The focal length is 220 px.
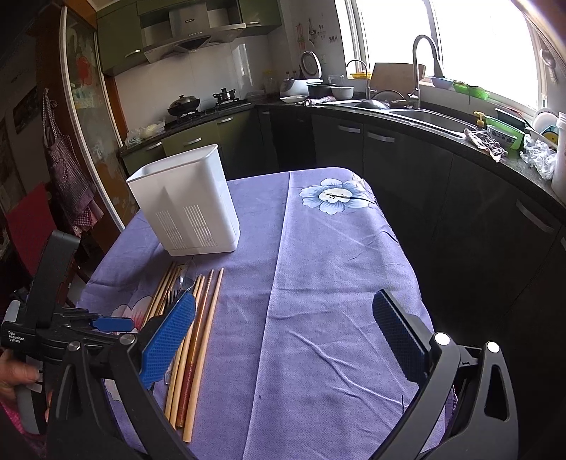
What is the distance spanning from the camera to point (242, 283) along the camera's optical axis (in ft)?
0.940

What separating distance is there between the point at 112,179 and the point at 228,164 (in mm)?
1045

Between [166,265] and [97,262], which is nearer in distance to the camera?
[166,265]

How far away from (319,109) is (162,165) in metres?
0.919

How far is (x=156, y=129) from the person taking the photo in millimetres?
1611

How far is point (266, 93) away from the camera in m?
2.060

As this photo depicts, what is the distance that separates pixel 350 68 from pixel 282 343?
1797 millimetres

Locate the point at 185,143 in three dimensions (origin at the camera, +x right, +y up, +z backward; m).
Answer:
(-0.768, 0.724, -1.527)

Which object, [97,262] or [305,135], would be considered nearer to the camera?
[305,135]

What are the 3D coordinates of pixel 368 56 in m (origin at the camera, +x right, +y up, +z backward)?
(0.659, 1.336, -1.137)

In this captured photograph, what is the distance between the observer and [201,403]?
6.45 inches

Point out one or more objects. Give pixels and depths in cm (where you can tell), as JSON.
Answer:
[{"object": "sink", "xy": [435, 120], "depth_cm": 74.8}, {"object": "chopsticks", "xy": [198, 329], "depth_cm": 23.5}, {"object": "red chair", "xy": [28, 226]}, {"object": "white slotted utensil holder", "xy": [188, 205], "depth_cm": 27.8}]

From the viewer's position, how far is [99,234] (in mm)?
1174

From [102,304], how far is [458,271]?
97.6 cm

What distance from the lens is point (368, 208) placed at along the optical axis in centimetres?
36.9

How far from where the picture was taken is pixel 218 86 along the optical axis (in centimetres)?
186.1

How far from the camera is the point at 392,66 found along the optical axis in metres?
0.909

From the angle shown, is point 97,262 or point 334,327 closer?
point 334,327
